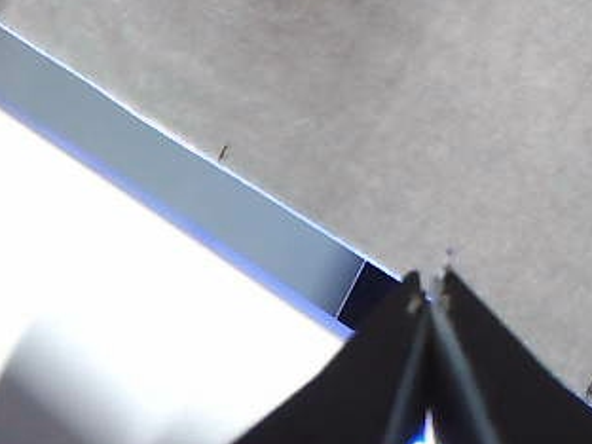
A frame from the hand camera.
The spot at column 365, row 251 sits 40.4 cm from the camera.
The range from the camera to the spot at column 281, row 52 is 43.4 cm.
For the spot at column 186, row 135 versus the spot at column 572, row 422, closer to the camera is the spot at column 572, row 422.
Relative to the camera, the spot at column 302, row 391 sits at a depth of 9.4 cm.
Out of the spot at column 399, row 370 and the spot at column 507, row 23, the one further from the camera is the spot at column 507, row 23.
